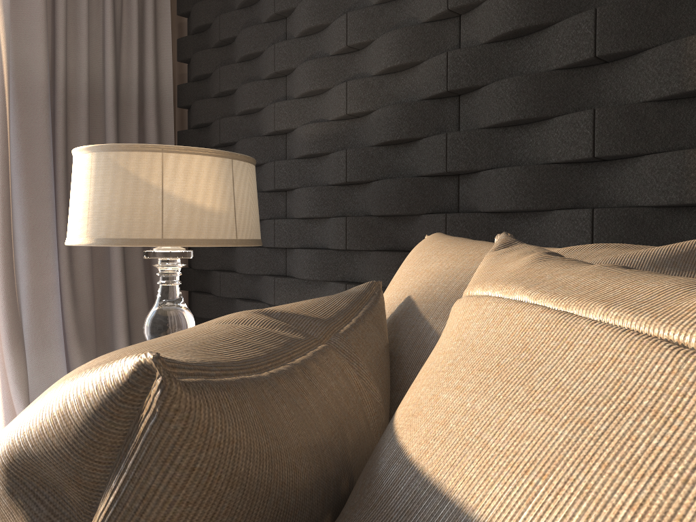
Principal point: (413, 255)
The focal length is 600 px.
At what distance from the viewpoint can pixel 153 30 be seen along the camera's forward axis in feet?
8.55

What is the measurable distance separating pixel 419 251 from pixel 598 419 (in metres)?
0.62

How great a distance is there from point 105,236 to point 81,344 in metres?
1.22

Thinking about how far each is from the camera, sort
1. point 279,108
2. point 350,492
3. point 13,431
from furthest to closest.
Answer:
point 279,108, point 350,492, point 13,431

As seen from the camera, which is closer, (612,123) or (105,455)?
(105,455)

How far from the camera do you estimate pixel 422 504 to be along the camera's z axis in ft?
0.84

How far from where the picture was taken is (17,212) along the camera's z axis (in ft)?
7.23

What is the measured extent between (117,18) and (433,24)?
1.66m

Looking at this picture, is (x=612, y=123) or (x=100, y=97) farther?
(x=100, y=97)

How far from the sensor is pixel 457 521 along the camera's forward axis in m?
0.23

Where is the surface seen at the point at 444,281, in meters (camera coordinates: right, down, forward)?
(0.04, 0.03, 0.70)

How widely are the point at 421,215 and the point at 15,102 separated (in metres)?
1.70

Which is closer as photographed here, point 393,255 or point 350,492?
point 350,492

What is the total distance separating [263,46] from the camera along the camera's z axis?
212 centimetres

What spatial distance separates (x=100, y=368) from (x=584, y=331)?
8.3 inches

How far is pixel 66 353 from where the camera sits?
92.9 inches

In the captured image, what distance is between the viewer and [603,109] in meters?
1.18

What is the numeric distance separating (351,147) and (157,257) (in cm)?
65

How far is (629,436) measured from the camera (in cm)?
22

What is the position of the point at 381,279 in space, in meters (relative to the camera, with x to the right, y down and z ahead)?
(-0.09, 0.07, 1.66)

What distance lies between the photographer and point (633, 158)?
46.1 inches

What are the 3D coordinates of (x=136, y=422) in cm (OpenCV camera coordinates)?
(-10, 6, 22)

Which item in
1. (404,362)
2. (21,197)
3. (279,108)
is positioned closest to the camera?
(404,362)
